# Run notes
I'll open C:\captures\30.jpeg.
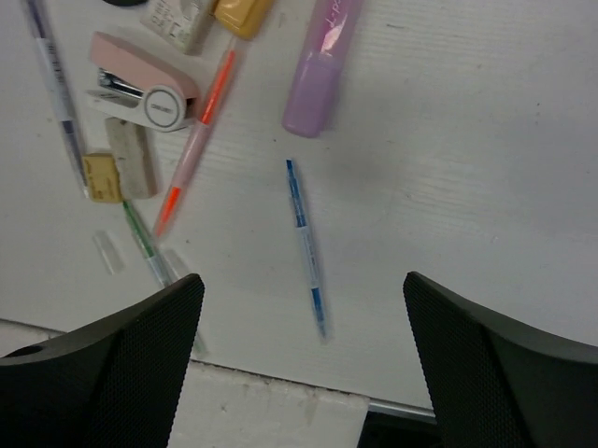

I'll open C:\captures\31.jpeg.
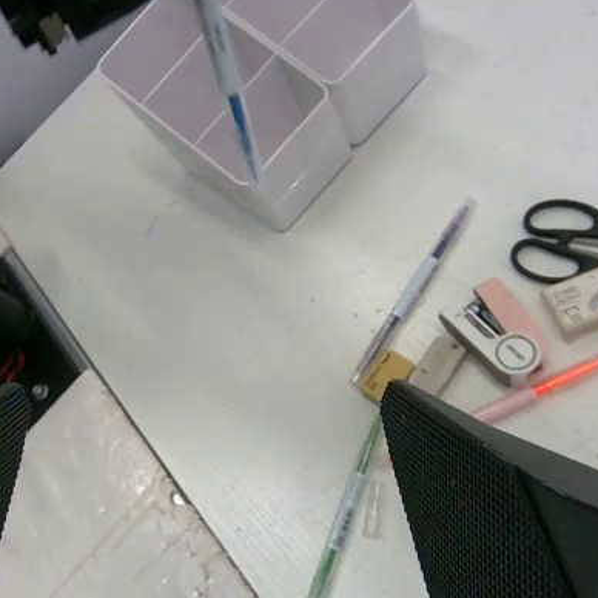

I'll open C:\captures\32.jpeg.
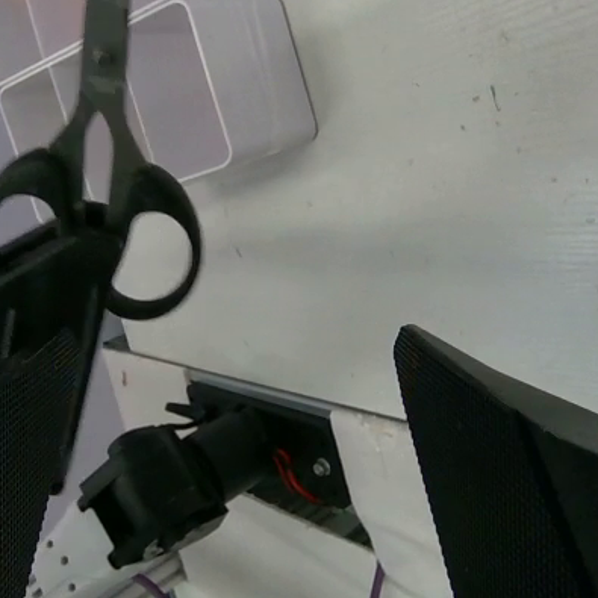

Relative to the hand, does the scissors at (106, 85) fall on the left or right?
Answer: left
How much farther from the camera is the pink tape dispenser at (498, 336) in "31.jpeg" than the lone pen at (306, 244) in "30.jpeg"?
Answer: 9.8 centimetres
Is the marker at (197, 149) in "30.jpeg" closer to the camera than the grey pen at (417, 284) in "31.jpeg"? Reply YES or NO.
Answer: YES
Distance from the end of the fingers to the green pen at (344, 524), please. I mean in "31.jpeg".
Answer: 25.9 centimetres
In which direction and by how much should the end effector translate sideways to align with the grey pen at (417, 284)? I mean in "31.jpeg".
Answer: right by 14.0 centimetres
